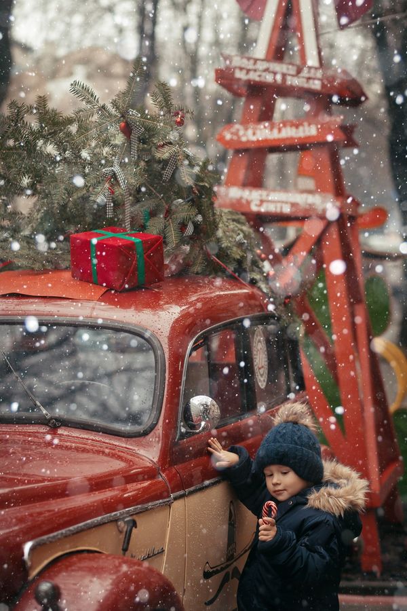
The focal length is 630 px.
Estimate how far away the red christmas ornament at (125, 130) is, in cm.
372.0
